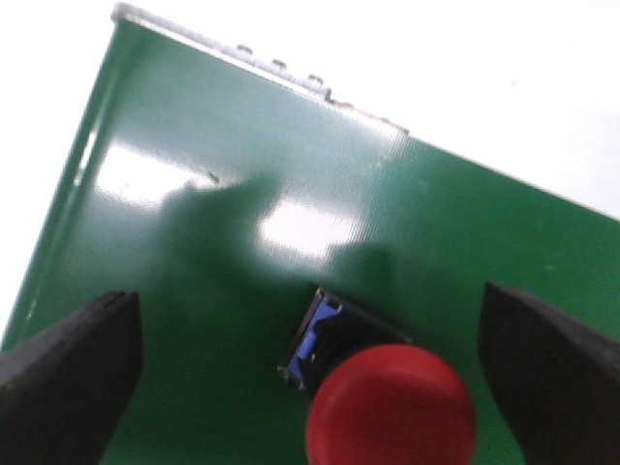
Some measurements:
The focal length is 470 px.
Input: Find the depth of pixel column 154, row 232. Measure in cm.
Output: About 16.6 centimetres.
Input: Find the depth of pixel column 511, row 348. Measure in cm.
Output: About 9.3 centimetres.
Input: Find the depth of pixel column 424, row 268. Measure in cm.
Output: About 18.1 centimetres.
Input: Find the depth of pixel column 419, row 113. Measure in cm.
Output: About 25.1 centimetres.
Input: Find the depth of pixel column 282, row 353. Measure in cm.
Output: About 17.3 centimetres.
